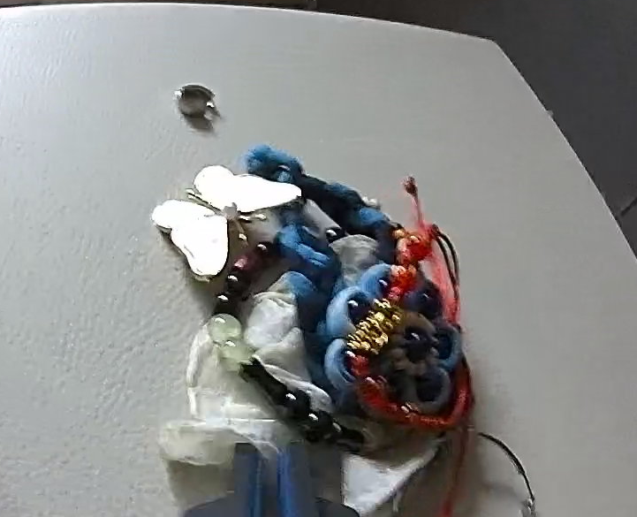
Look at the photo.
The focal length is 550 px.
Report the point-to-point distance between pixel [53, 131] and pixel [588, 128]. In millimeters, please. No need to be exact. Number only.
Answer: 608
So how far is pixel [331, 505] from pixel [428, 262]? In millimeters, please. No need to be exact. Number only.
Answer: 98
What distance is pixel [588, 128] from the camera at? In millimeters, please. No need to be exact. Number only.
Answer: 587
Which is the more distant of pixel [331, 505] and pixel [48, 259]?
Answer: pixel [48, 259]
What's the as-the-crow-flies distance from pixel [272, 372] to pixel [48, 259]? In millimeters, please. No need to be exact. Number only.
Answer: 66
